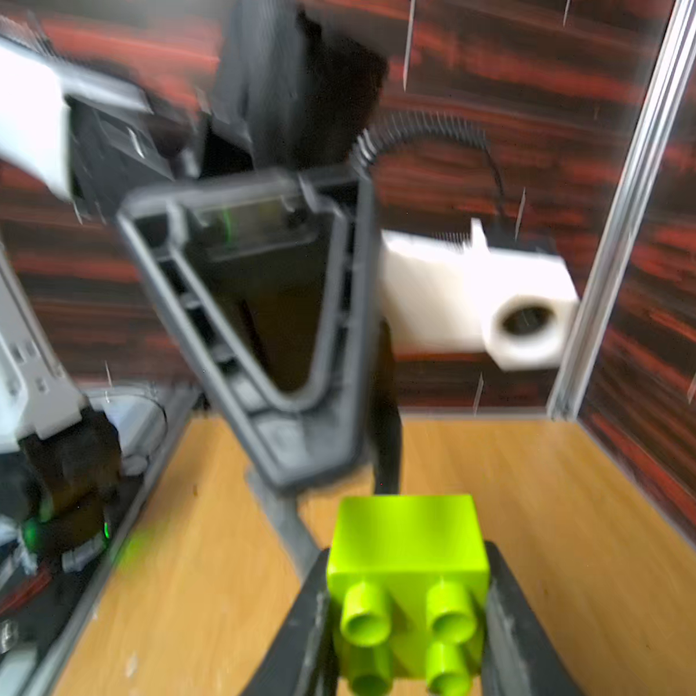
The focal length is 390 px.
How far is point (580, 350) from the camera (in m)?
0.780
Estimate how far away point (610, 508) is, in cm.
57.6
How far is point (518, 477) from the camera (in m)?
0.615
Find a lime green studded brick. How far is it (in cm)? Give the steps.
Location: (409, 564)
Endpoints: (330, 595), (485, 595)
Span in the image = 485 - 330 = 155 px
Actual span ≈ 3.1 cm
Depth = focal length · actual span / span in the image = 390 · 3.1 / 155 = 7.8 cm
